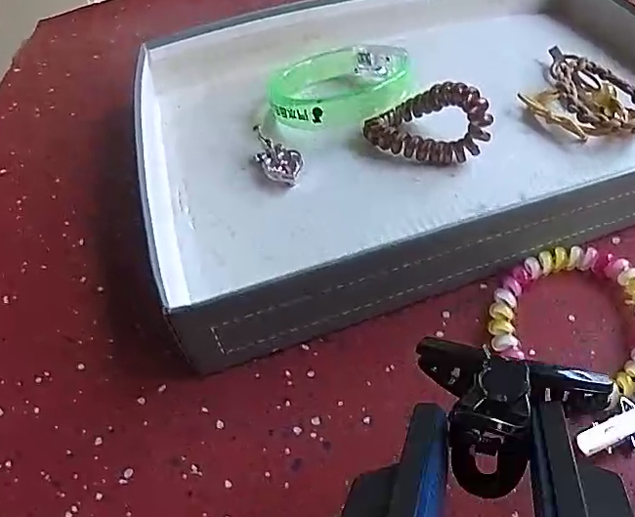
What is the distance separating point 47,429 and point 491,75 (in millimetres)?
284

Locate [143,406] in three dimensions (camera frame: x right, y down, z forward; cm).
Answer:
(-6.6, 5.2, 21.0)

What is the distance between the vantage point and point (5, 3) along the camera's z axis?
91.0cm

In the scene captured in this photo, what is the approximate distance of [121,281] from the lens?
25.4cm

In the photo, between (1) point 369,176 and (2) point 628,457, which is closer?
(2) point 628,457

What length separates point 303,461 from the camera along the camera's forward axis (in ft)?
0.61

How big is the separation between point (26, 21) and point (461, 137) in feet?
3.24

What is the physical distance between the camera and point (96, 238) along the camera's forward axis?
0.28m

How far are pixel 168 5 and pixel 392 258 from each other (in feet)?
1.23

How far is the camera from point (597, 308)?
208 millimetres

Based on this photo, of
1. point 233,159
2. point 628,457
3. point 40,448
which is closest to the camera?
point 628,457

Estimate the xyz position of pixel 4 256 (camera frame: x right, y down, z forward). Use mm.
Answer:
(-164, -1, 281)

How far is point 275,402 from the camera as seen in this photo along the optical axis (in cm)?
20.3

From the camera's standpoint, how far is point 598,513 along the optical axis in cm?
7.5

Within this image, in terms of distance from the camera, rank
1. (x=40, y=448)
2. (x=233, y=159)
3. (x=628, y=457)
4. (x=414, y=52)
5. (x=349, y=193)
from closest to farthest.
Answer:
(x=628, y=457)
(x=40, y=448)
(x=349, y=193)
(x=233, y=159)
(x=414, y=52)

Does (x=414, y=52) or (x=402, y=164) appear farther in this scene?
(x=414, y=52)

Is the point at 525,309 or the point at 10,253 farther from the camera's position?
the point at 10,253

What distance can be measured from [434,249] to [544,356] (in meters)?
0.05

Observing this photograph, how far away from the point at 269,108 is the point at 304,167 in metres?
0.06

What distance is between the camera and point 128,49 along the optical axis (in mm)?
419

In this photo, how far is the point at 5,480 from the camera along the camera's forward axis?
19.7 cm

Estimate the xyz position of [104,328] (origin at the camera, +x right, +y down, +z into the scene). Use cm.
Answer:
(-9.0, 2.8, 23.8)

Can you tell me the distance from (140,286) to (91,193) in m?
0.08
